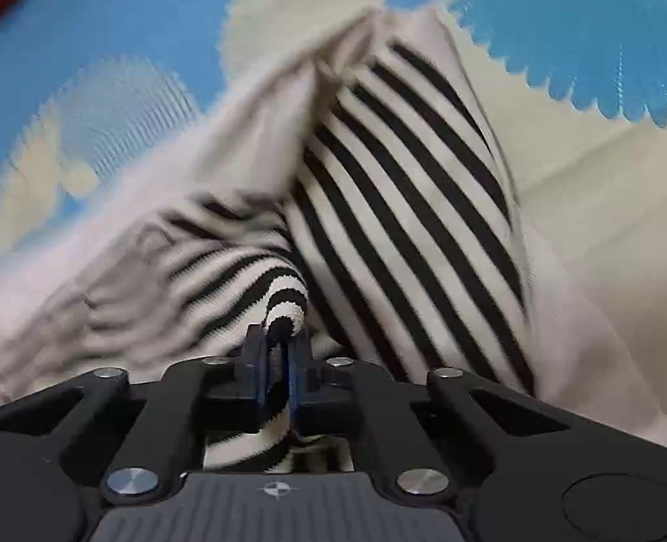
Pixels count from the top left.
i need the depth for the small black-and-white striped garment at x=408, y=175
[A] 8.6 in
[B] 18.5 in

[A] 8.6 in

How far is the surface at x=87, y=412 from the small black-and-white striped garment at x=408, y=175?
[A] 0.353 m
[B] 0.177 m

[B] 0.177 m

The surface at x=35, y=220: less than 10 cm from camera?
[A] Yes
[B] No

[B] No

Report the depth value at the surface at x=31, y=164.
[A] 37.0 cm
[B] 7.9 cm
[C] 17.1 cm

[A] 37.0 cm

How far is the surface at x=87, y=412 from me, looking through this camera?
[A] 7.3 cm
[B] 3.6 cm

[A] 7.3 cm

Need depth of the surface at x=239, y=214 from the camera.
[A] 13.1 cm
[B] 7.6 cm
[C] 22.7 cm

[C] 22.7 cm

